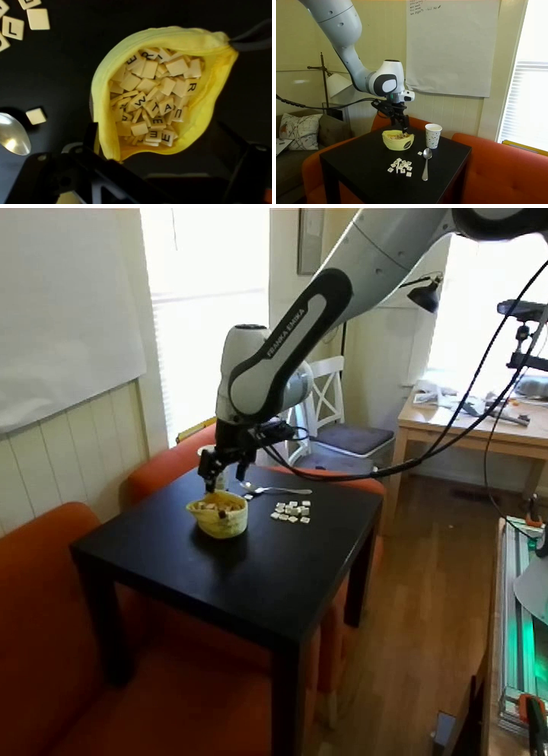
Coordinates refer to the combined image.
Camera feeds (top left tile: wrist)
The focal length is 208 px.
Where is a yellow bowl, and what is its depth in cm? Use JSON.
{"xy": [101, 85], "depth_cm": 18.5}
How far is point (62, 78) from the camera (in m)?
0.235
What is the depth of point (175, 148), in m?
0.260
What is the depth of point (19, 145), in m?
0.252
